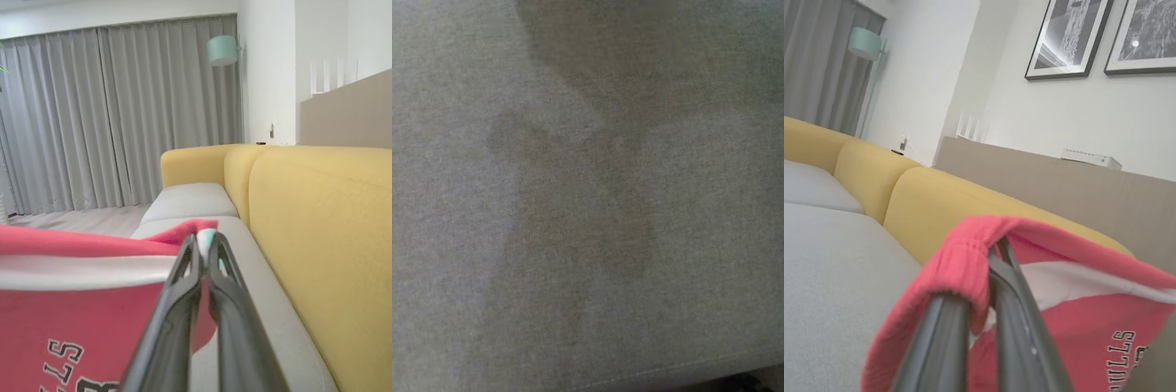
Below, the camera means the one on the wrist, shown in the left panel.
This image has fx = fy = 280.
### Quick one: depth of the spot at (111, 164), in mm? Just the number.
3496

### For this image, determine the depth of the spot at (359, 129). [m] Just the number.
0.966

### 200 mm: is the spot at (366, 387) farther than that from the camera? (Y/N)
Y

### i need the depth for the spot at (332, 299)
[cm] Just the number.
48.8

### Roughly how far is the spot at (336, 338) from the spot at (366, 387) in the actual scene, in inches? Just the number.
3.5

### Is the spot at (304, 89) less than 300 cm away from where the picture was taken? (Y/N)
Y

